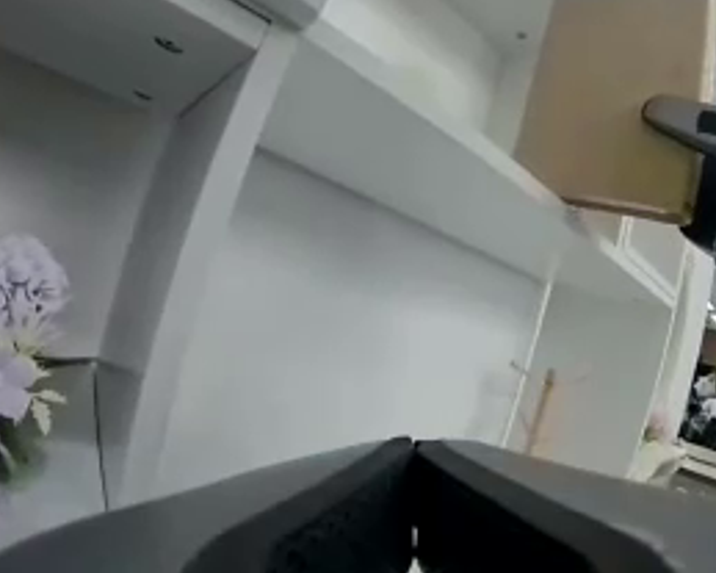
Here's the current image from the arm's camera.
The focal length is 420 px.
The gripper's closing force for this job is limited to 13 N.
Given 8 in, is the spot near [617, 103] nearer the camera than that? Yes or no?
No
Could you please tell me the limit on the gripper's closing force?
The gripper's closing force is limited to 13 N.
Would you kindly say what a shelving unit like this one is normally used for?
It is normally used for storing and displaying things.
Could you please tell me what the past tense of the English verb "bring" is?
The past tense of "bring" is "brought".
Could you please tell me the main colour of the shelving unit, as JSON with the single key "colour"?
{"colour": "white"}
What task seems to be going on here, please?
A brown, box-like object seems to be being moved onto or off an upper shelf with a gripper.
